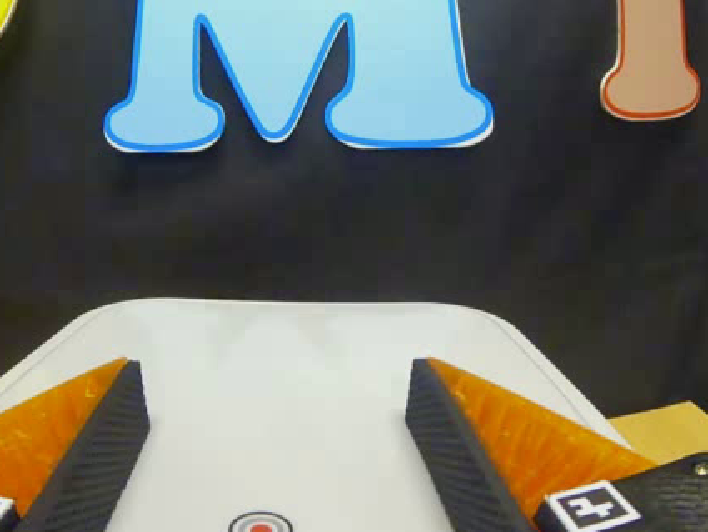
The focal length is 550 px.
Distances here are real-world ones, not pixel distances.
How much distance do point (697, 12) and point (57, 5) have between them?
0.681 meters

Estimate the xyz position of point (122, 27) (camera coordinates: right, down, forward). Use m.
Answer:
(-0.208, -0.239, 0.397)

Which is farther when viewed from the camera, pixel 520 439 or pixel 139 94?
pixel 139 94

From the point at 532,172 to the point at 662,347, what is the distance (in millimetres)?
334

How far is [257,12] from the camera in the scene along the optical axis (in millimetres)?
386

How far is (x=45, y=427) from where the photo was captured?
0.347 feet

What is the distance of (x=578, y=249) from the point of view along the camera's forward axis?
1.699 ft

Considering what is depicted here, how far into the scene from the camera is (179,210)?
1.501ft

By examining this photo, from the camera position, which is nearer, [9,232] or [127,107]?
[127,107]

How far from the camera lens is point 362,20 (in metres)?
0.393

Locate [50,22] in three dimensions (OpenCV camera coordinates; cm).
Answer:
(-28.7, -25.2, 39.0)

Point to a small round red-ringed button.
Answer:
(262, 531)

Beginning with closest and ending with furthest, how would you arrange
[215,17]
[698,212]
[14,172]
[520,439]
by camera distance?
[520,439]
[215,17]
[14,172]
[698,212]

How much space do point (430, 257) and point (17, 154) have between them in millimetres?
419

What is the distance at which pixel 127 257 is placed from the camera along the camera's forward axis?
0.474 meters

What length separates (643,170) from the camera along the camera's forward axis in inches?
19.45

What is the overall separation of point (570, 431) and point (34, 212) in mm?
509

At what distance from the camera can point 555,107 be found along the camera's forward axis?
0.451 meters
